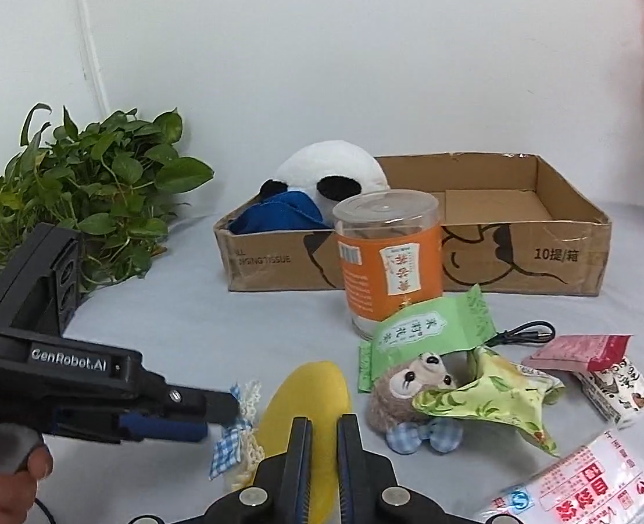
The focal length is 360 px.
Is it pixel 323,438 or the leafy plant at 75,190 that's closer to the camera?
pixel 323,438
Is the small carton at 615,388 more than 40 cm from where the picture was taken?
No
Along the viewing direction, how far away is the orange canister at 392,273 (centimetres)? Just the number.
25.0
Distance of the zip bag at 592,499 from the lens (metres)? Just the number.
0.103
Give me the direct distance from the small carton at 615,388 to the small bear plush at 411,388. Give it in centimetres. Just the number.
14.8
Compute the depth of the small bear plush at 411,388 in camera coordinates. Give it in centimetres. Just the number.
19.2
